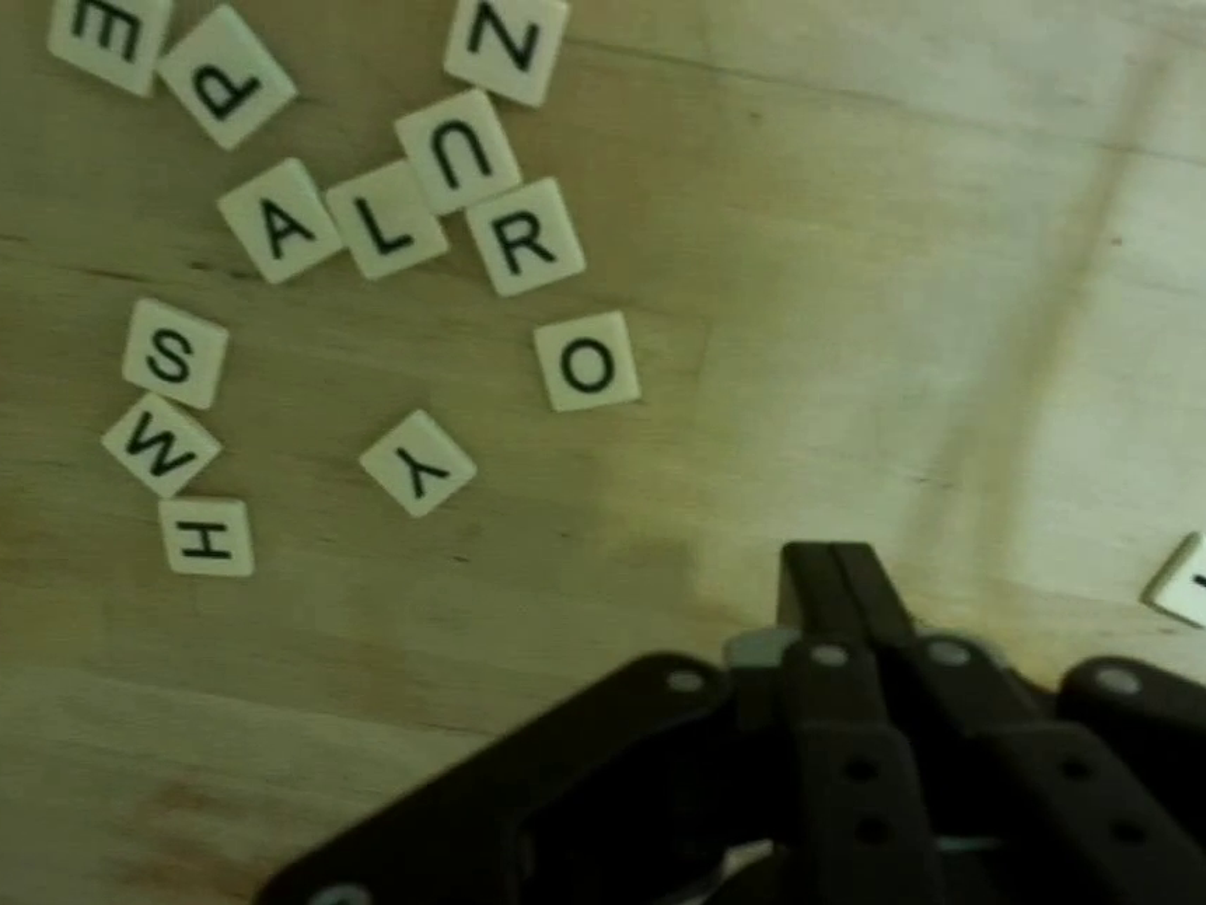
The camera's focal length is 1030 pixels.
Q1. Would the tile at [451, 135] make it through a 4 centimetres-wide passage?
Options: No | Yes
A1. Yes

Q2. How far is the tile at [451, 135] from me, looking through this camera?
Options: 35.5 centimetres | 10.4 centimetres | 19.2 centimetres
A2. 19.2 centimetres

